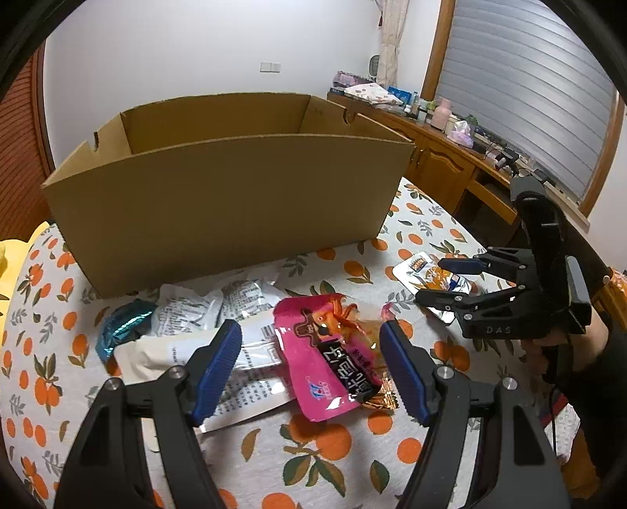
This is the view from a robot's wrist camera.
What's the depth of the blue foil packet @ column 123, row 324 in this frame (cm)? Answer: around 13.4 centimetres
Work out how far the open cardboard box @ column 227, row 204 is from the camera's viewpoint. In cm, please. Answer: around 15.9 centimetres
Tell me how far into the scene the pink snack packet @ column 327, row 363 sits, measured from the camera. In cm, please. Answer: around 13.6 centimetres
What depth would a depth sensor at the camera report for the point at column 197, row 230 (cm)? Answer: around 16.2 centimetres
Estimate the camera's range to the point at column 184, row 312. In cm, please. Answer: around 15.3 centimetres
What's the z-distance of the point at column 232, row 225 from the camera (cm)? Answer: around 17.5 centimetres
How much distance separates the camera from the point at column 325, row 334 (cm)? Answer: around 14.4 centimetres
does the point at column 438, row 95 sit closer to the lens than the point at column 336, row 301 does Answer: nope
